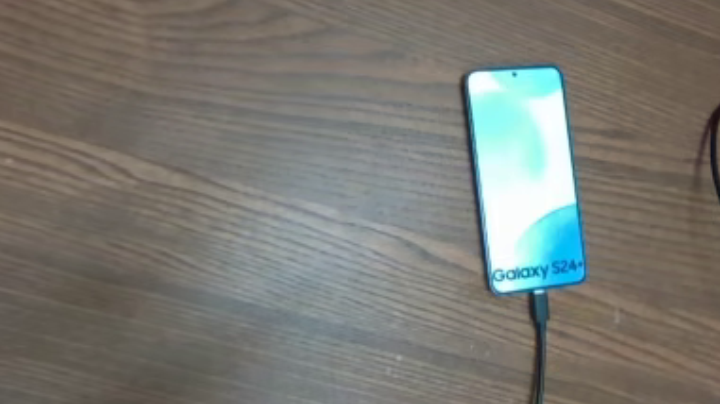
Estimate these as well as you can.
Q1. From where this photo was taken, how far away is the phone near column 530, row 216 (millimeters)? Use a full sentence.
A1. From the lens, the phone near column 530, row 216 is about 430 millimeters away.

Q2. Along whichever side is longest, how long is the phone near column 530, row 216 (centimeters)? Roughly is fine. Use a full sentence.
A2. Along its longest axis, the phone near column 530, row 216 measures 16 centimeters.

